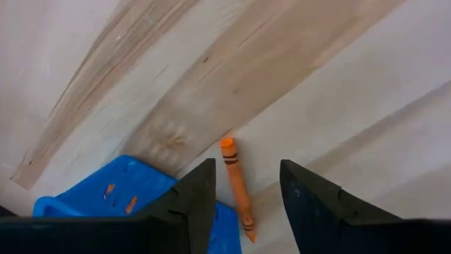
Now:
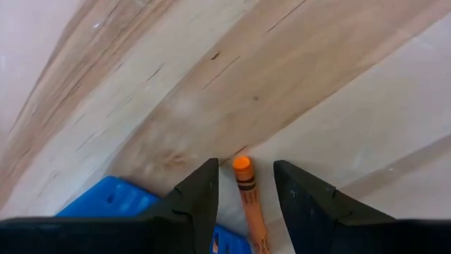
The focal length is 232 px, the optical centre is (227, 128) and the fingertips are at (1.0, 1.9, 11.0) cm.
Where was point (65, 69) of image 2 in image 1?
[93, 70]
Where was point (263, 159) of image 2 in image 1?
[243, 138]
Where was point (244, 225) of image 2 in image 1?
[232, 197]
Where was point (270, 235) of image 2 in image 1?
[254, 206]
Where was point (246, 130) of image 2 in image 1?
[230, 116]
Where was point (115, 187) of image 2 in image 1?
[127, 164]
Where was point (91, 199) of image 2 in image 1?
[107, 174]
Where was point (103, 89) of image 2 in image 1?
[121, 85]
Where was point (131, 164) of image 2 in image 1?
[140, 145]
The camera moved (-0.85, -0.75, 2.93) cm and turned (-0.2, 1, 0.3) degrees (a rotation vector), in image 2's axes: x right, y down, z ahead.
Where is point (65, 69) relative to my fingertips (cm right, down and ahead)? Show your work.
Match in image 1: (93, 70)
Lens distortion: small
Corrected for the turn = (93, 70) rotated by (0.2, -1, -0.3) degrees = (87, 69)
Parallax in x = 87 - 65 = 22 px
Pixels from centre = 87 - 227 = -140 px
Depth = (focal length * move right - pixels from centre * move ahead) / parallax = (232 * (-0.85) - (-140) * 2.93) / 22 = (-197.2 - (-410.2)) / 22 = 213 / 22 = 9.7 cm
Right of the camera = (x - centre x) * depth / focal length = (65 - 227) * 9.7 / 232 = -6.8 cm
Down from the camera = (y - centre y) * depth / focal length = (69 - 128) * 9.7 / 232 = -2.5 cm
From the fingertips = (right, down, depth) - fingertips = (-6.8, -2.5, 9.7) - (1.0, 1.9, 11.0) = (-7.8, -4.4, -1.3) cm
Between the fingers? no
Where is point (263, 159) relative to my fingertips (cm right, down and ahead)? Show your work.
Match in image 1: (243, 138)
Lens distortion: small
Corrected for the turn = (243, 138) rotated by (0.2, -1, -0.3) degrees = (239, 137)
Parallax in x = 239 - 263 = -24 px
Pixels from centre = 239 - 227 = 12 px
Depth = (focal length * move right - pixels from centre * move ahead) / parallax = (232 * (-0.85) - 12 * 2.93) / (-24) = (-197.2 - 35.16) / (-24) = -232.36 / (-24) = 9.7 cm
Right of the camera = (x - centre x) * depth / focal length = (263 - 227) * 9.7 / 232 = 1.5 cm
Down from the camera = (y - centre y) * depth / focal length = (159 - 128) * 9.7 / 232 = 1.3 cm
From the fingertips = (right, down, depth) - fingertips = (1.5, 1.3, 9.7) - (1.0, 1.9, 11.0) = (0.5, -0.6, -1.3) cm
Between the fingers? maybe
